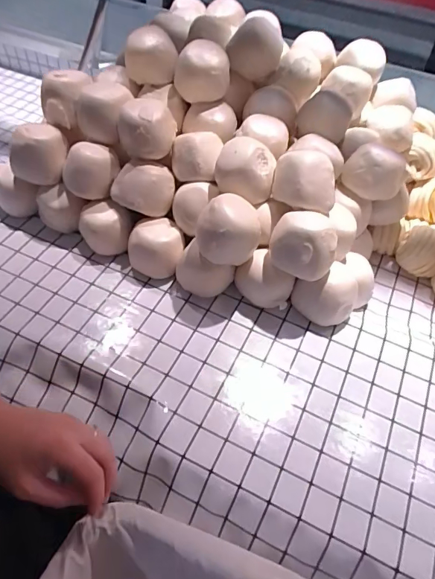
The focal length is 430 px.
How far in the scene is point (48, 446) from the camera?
0.38 m

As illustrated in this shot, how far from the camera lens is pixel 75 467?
38.0 centimetres

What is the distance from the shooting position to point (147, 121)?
0.62 meters

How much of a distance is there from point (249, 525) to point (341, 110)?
1.951 ft

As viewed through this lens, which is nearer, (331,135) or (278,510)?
(278,510)

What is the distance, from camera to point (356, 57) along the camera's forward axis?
76.0 cm

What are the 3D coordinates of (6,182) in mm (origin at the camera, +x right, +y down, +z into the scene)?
(-361, -183, 732)

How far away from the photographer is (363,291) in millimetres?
689

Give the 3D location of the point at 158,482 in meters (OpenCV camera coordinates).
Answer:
(-0.071, 0.231, 0.511)

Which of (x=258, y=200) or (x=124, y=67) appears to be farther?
(x=124, y=67)

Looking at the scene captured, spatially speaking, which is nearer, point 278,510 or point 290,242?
point 278,510

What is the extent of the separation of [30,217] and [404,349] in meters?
0.65

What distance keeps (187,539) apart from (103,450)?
0.403 feet

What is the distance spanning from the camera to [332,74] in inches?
27.89

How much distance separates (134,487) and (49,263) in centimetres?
38.0

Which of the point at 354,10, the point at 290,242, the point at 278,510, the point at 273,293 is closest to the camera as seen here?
the point at 278,510

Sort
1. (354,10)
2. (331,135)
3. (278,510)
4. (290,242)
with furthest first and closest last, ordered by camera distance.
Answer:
(354,10) > (331,135) > (290,242) > (278,510)

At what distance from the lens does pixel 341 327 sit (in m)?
0.64

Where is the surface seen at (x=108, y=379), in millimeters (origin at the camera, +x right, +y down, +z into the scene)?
(-145, 120, 570)

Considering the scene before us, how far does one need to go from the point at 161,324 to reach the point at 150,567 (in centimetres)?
30.3

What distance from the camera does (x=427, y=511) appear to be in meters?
0.48

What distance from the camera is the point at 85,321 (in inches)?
24.75

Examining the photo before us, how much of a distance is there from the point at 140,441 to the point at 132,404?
1.94 inches
